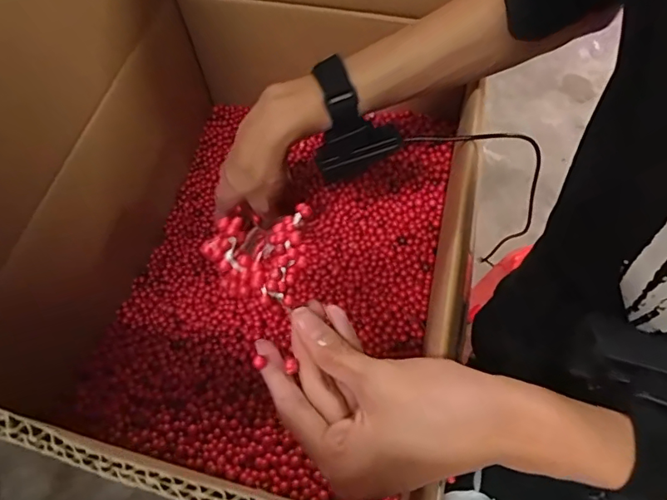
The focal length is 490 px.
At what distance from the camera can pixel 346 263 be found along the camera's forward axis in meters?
0.487

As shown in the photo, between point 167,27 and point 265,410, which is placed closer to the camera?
point 265,410

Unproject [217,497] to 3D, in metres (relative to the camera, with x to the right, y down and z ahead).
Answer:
(-0.033, 0.070, 0.137)

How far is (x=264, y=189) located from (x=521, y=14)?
0.761 feet

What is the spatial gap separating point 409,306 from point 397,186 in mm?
137

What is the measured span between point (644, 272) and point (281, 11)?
1.283ft

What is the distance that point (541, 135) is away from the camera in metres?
1.351

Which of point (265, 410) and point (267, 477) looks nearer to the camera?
point (267, 477)

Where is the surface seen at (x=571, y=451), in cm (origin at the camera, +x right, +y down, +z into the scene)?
(10.8, 9.1, 22.1)

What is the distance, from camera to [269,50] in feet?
1.705

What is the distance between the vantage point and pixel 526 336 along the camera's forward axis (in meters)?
0.393

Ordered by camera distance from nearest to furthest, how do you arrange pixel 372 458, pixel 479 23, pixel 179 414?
pixel 372 458
pixel 479 23
pixel 179 414

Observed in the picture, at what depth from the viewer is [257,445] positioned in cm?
38.0

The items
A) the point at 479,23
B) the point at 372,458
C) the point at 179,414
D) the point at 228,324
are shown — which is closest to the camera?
the point at 372,458

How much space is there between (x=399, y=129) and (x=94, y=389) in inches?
15.80

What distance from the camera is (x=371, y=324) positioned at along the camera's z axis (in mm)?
441

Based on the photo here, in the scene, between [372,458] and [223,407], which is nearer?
[372,458]

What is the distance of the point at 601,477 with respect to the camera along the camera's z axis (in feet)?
0.738

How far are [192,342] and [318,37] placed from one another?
32.4cm

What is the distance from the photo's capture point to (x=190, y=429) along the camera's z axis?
1.290 feet

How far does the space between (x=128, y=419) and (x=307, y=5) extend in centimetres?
40.5

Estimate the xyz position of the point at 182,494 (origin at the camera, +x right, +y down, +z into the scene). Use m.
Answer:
(-0.043, 0.069, 0.138)

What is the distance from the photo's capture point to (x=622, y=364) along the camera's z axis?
240 mm
